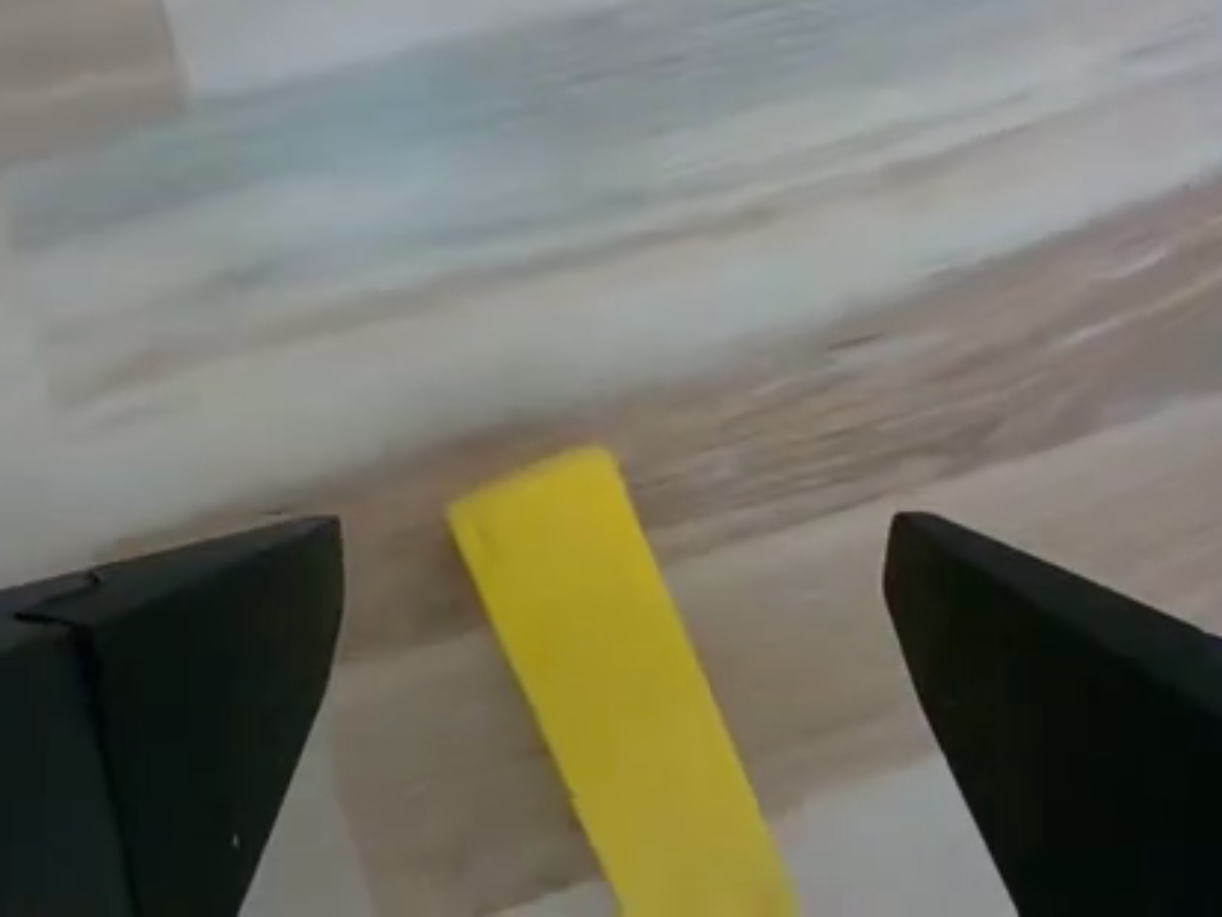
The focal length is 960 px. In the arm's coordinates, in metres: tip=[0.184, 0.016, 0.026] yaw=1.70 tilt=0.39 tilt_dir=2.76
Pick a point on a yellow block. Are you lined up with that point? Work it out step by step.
Yellow block: at (551, 536)
Spot straight below the gripper: (560, 522)
Error right in the picture ≈ -0.001 m
Error up in the picture ≈ -0.002 m
Picture right, in the arm's axes = (cos(yaw), sin(yaw)) = (cos(1.70), sin(1.70)) = (-0.129, 0.992)
Picture up, in the arm's axes = (-sin(yaw), cos(yaw)) = (-0.992, -0.129)
Move = error right · picture right + error up · picture up = -0.001 · (-0.129, 0.992) + (-0.002) · (-0.992, -0.129) = (0.002, -0.001) m
Target = tip + move = (0.184, 0.016) + (0.002, -0.001) = (0.186, 0.015) m
Length of the move = √(0.002² + (-0.001)²) = 0.002 m
Lined up (within 0.02 m)? 0.002 < 0.02, so yes
